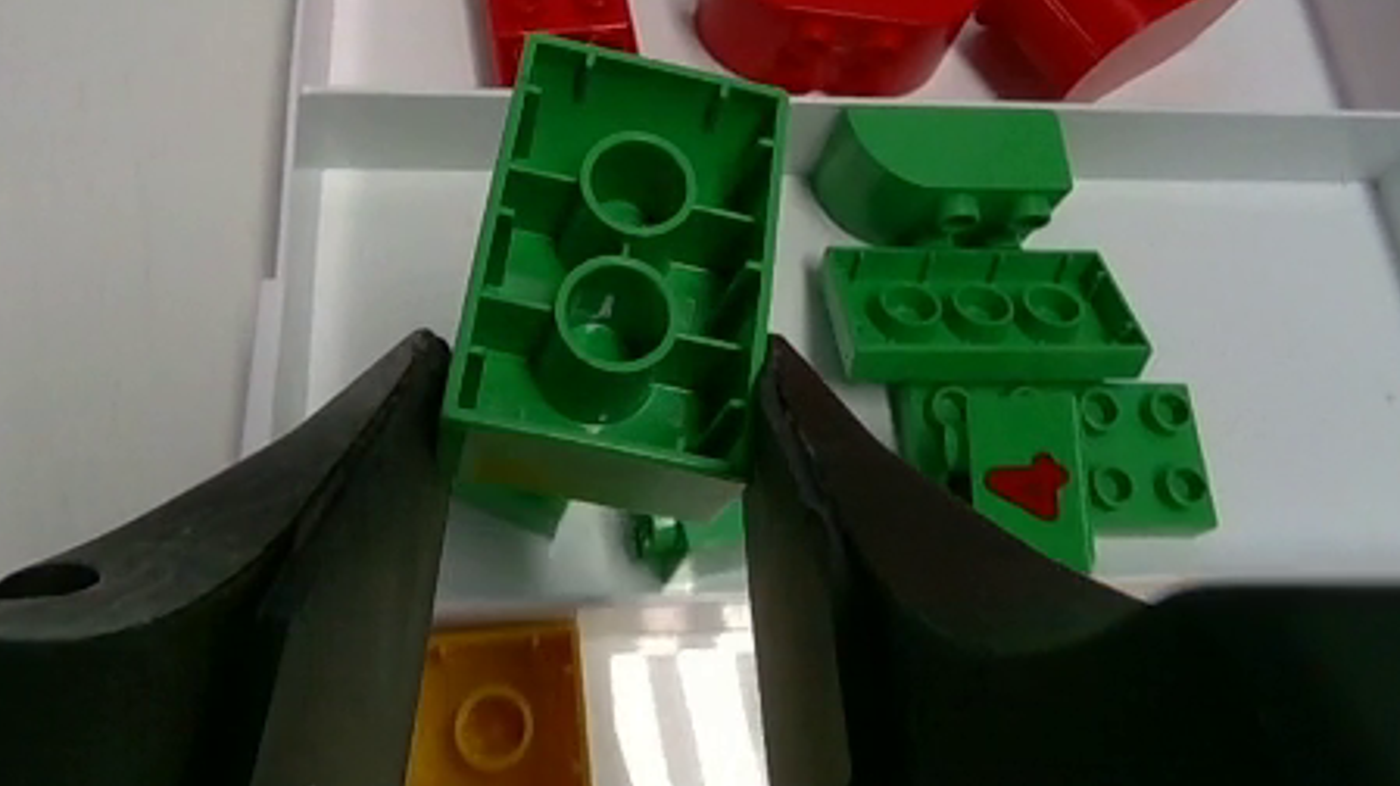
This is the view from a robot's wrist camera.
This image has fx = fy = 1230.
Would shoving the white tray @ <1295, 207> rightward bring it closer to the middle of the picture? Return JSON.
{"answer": "no"}
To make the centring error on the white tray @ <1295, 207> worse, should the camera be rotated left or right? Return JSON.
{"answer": "left"}
